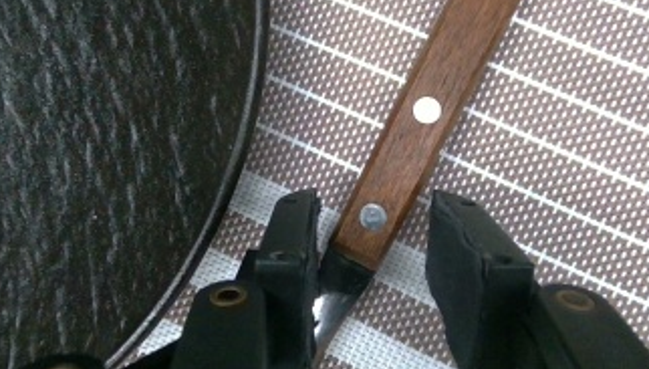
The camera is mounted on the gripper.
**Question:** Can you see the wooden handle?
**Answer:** Yes.

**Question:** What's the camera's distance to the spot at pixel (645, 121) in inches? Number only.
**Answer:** 4.3

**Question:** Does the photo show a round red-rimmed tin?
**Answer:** No.

